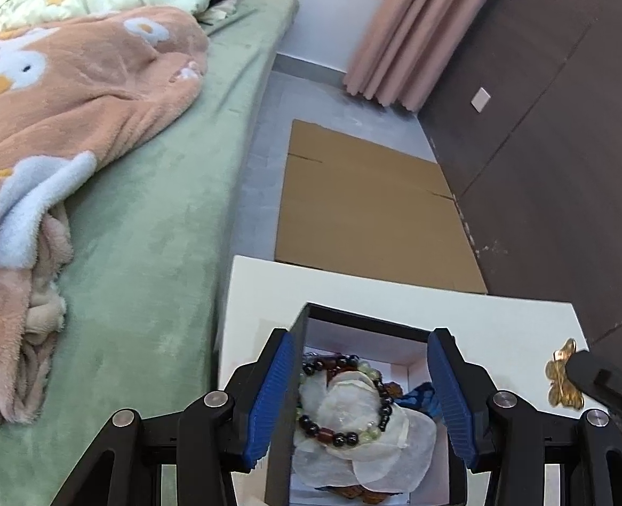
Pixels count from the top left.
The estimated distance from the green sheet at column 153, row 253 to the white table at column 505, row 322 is 0.340 meters.
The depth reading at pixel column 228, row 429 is 0.070 meters.
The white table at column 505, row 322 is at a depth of 0.297 meters.
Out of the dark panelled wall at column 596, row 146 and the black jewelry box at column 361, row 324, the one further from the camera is the dark panelled wall.
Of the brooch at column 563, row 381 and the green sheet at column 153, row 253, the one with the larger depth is the green sheet.
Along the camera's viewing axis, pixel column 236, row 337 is 0.216 meters out.
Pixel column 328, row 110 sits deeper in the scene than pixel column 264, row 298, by 1.109 meters.
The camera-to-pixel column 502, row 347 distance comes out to 0.276 meters.
